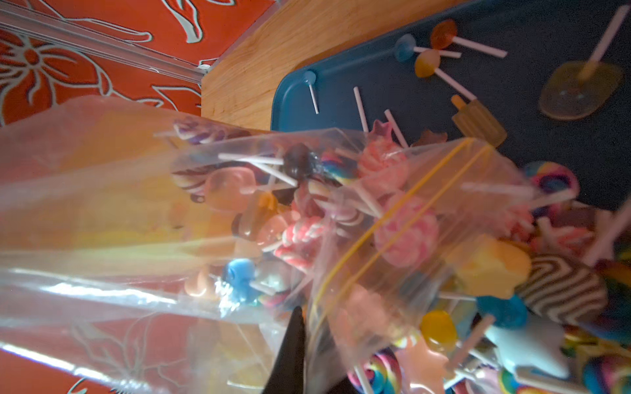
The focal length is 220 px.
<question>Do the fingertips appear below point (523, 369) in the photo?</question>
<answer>no</answer>
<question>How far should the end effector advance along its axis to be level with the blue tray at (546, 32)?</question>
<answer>65 mm</answer>
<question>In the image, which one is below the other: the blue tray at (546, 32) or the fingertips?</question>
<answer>the fingertips</answer>
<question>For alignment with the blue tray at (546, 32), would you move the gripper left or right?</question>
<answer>right</answer>
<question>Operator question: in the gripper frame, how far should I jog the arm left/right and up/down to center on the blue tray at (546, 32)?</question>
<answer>right by 113 mm / up by 105 mm</answer>
